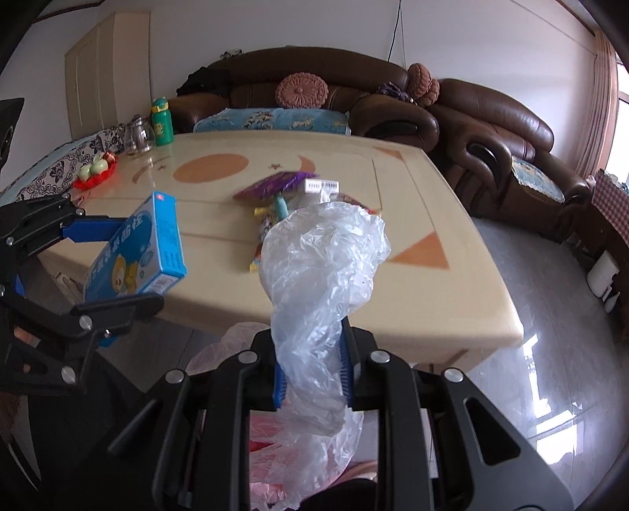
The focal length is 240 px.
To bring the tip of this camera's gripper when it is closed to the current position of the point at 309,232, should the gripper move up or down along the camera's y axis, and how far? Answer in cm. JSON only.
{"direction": "up", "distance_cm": 4.7}

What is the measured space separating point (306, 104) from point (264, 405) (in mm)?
1682

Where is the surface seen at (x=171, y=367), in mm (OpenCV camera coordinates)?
(-450, 359, 601)

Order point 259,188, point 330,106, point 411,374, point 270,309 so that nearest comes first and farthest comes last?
point 411,374 → point 270,309 → point 259,188 → point 330,106

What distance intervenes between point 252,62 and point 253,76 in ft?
0.430

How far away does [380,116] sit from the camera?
3.481 ft

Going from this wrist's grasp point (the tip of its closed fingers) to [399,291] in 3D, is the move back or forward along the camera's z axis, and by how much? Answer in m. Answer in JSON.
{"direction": "forward", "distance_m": 0.167}

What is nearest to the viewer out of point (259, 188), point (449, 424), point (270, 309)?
point (449, 424)

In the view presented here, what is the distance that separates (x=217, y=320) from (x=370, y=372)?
0.250m

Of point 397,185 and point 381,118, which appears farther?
point 381,118

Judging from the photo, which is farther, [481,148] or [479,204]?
[479,204]

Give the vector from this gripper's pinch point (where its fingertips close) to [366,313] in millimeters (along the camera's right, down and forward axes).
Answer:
(58, 33, 141)

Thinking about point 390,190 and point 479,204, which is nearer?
point 390,190

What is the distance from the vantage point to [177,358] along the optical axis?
62.7cm

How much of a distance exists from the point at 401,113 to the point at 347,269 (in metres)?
1.236

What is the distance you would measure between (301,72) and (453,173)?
123.7 cm

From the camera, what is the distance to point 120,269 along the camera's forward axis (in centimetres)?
10.9

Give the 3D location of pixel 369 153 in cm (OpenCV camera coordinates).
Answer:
(16.5, -30.3, 68.1)

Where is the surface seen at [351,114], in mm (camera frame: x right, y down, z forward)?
(212, -806, 1230)

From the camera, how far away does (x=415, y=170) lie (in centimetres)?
61.1

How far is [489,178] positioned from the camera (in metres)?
1.117

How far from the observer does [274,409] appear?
2.57 inches

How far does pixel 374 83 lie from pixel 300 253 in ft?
5.819

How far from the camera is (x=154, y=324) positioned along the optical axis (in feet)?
2.302

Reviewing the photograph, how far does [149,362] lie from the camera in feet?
1.955

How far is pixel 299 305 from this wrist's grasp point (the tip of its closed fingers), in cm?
4.1

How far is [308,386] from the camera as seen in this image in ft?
0.240
